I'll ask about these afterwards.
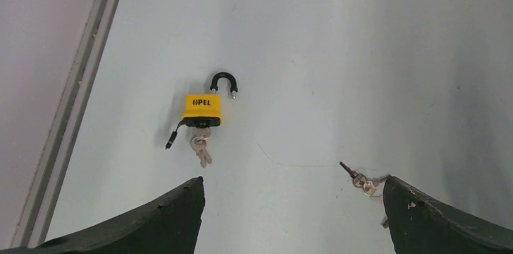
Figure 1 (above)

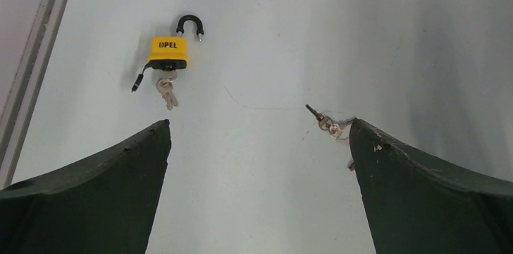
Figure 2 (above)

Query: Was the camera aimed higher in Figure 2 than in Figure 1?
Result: No.
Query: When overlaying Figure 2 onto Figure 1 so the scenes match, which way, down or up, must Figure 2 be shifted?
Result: Down.
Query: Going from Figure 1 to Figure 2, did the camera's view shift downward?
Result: Yes.
